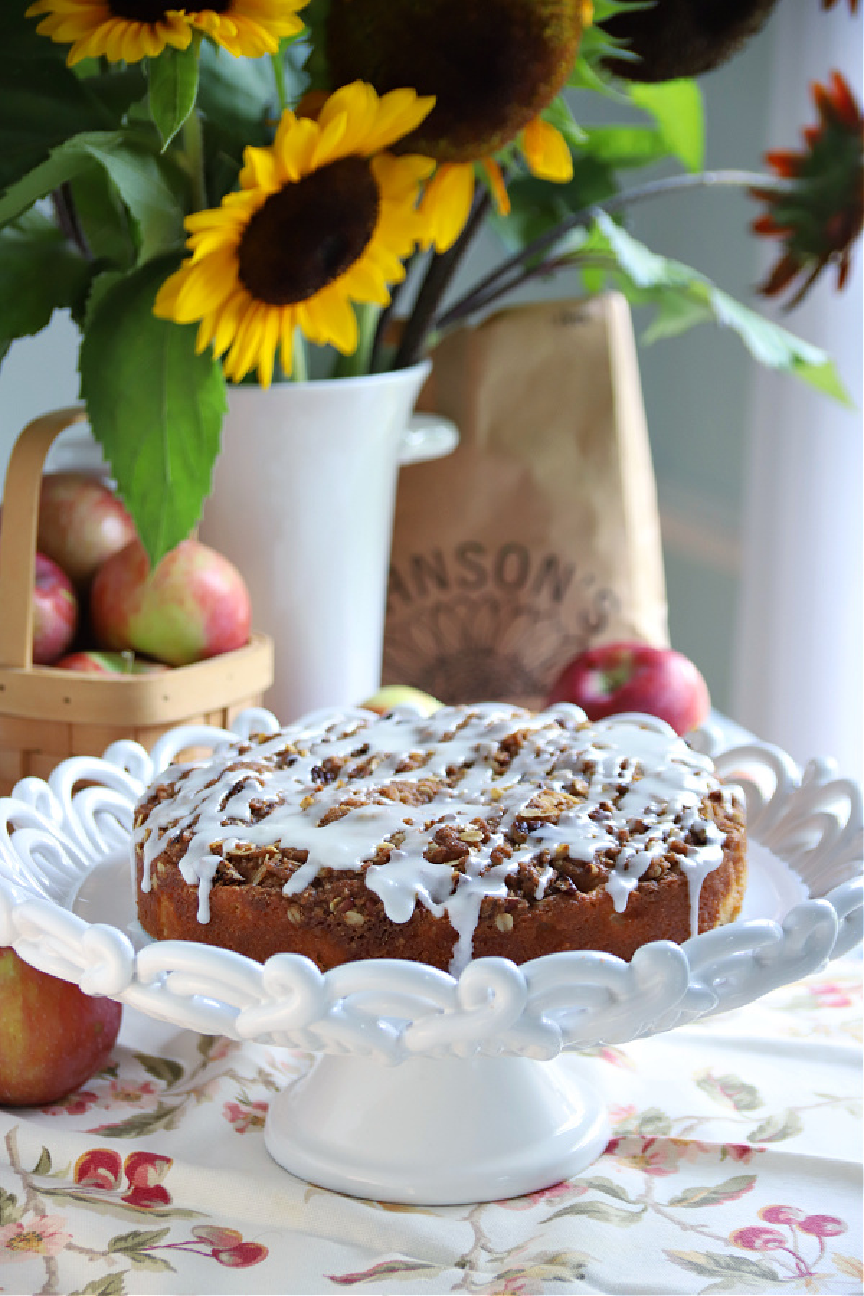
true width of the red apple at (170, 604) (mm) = 74
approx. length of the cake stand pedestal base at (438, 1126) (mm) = 130
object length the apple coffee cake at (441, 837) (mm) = 224
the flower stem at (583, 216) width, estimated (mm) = 6
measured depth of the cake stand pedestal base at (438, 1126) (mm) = 714
